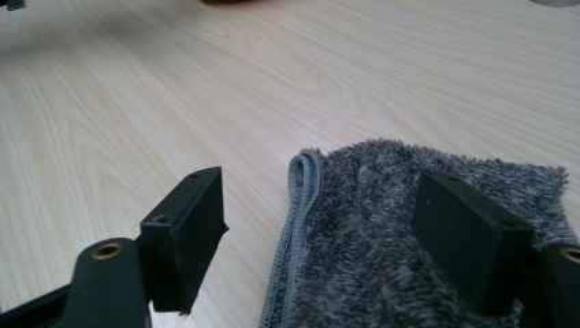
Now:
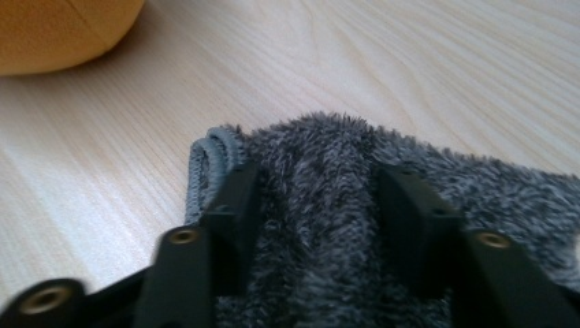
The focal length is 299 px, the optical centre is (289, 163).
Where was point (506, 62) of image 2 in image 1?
[500, 108]
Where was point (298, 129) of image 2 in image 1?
[359, 148]
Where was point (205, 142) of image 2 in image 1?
[301, 158]
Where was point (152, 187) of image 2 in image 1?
[264, 193]
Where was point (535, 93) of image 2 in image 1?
[526, 126]
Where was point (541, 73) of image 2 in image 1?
[528, 113]
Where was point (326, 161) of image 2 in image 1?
[378, 163]
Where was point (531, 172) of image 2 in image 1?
[521, 163]
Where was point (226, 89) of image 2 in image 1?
[305, 136]
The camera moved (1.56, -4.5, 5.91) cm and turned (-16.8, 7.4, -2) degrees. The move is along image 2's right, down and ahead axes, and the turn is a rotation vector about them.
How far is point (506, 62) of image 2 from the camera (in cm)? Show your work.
Same point in image 1: (500, 108)
Lens distortion: small
With the camera's turn undone = (500, 108) rotated by (16.8, -7.4, 2) degrees = (466, 25)
Disparity in x = 466 - 506 = -40 px
Pixels from centre = 466 - 289 = 177 px
Depth = (focal length × move right - pixels from centre × move ahead) / disparity = (299 × 1.56 - 177 × 5.91) / (-40) = (466.44 - 1046.07) / (-40) = -579.63 / (-40) = 14.5 cm
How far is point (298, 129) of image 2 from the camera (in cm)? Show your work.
Same point in image 1: (359, 148)
Lens distortion: small
With the camera's turn undone = (359, 148) rotated by (16.8, -7.4, 2) degrees = (324, 59)
Disparity in y = 59 - 129 = -70 px
Pixels from centre = 59 - 163 = -104 px
Depth = (focal length × move down - pixels from centre × move ahead) / disparity = (299 × (-4.5) - (-104) × 5.91) / (-70) = (-1345.5 - (-614.64)) / (-70) = -730.86 / (-70) = 10.4 cm
